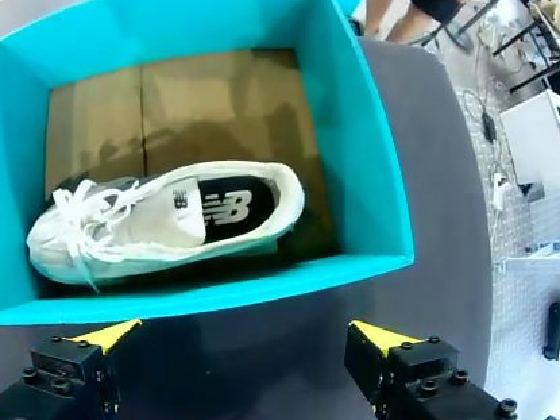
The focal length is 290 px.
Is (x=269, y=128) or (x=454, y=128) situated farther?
(x=454, y=128)

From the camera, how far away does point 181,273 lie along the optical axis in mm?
289

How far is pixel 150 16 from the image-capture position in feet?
0.77

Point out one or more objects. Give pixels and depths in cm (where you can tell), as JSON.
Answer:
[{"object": "teal box", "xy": [200, 293]}, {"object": "shoe", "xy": [166, 222], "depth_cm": 21.6}]

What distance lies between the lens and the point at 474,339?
1.244 feet

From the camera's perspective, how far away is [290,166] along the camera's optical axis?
0.34 meters

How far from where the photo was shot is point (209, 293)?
0.18 meters

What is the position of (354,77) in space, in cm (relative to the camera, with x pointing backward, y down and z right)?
(-23.7, -12.2, 7.1)

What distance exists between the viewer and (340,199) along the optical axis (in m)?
0.31

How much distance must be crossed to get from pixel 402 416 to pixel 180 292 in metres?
0.18

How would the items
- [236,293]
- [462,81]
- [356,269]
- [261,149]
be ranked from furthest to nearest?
[462,81]
[261,149]
[356,269]
[236,293]

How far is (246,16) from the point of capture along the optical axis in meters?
0.28

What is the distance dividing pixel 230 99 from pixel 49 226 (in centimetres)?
25.3

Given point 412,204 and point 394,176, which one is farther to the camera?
point 412,204

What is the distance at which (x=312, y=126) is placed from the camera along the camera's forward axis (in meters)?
0.35

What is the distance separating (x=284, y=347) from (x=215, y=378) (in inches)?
3.61

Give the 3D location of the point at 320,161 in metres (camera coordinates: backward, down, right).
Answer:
(-0.344, -0.059, 0.050)

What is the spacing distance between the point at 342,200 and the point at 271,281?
14.3 centimetres
